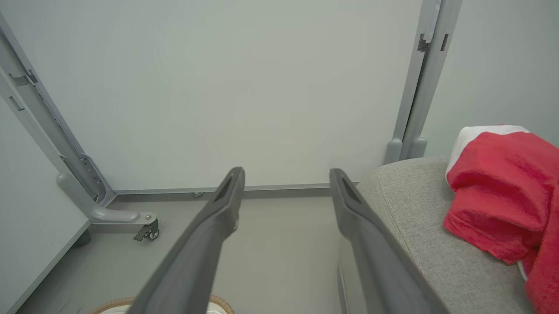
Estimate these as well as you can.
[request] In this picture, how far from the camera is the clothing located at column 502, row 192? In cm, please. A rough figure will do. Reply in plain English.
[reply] Somewhere near 19 centimeters.
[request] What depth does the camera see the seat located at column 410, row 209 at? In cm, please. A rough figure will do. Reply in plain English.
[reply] The camera is 27 centimeters from the seat located at column 410, row 209.
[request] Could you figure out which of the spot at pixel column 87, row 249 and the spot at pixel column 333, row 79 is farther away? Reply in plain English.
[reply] The spot at pixel column 87, row 249, by depth.
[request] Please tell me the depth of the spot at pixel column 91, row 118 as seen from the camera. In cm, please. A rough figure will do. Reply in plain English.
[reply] Maybe 60 centimeters.
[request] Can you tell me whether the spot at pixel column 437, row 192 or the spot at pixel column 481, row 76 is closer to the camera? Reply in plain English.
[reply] The spot at pixel column 437, row 192, I think.
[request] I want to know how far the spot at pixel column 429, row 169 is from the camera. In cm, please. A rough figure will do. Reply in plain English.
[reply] Looks like 31 centimeters.
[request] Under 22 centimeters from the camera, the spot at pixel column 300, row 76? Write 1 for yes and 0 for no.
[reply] 0
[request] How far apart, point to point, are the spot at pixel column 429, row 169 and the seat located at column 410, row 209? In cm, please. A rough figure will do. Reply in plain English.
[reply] About 9 centimeters apart.
